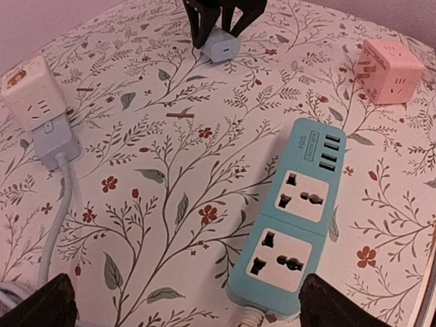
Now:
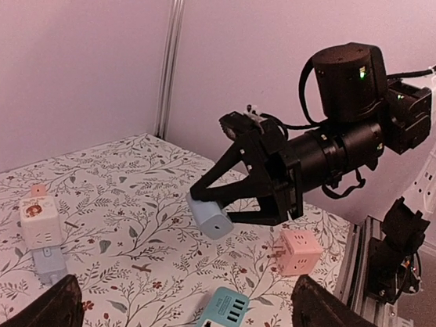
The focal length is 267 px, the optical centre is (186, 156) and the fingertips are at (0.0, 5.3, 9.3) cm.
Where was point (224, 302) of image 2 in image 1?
[309, 140]
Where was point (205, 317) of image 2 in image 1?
[285, 168]
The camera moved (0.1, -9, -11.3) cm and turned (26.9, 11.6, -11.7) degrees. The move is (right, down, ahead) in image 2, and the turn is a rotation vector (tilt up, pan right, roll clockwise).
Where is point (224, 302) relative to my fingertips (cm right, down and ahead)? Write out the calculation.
Match in image 1: (309, 140)
Lens distortion: too large to triangulate
Estimated depth ≈ 30.9 cm
Right of the camera ≈ 4.9 cm
Down from the camera ≈ 18.8 cm
From the fingertips = (right, down, depth) - fingertips = (4.9, 18.8, 30.9) - (0.0, 5.3, 9.3) = (4.9, 13.5, 21.6) cm
If I closed now, would that point be between the fingertips? no
